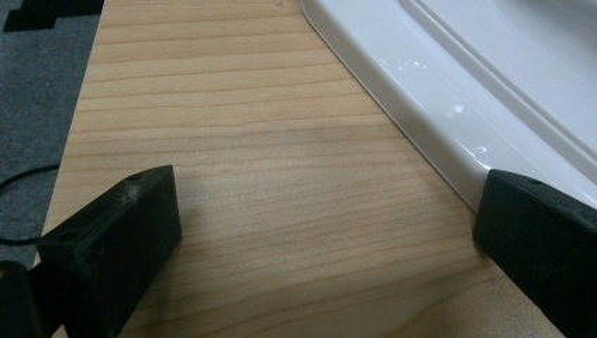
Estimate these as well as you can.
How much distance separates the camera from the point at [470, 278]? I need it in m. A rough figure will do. 0.09
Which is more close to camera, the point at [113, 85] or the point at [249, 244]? point at [249, 244]
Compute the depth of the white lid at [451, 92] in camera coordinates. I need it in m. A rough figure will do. 0.11
